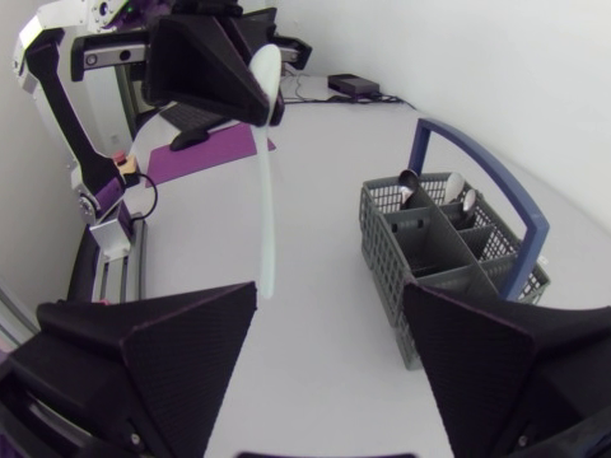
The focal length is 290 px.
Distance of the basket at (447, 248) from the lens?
It's roughly 0.296m from the lens.
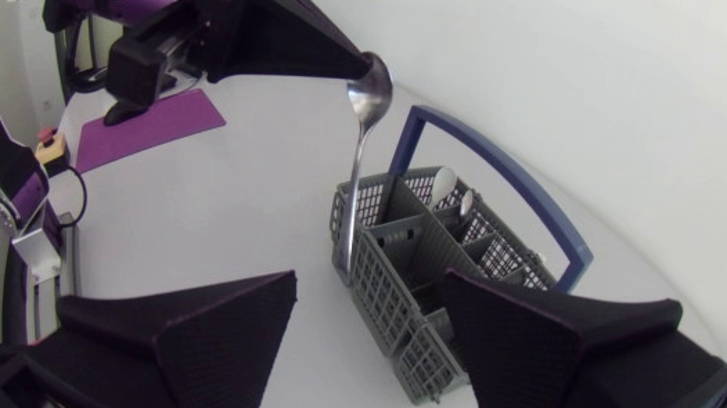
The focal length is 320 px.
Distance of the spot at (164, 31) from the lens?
It's roughly 0.088m from the lens.
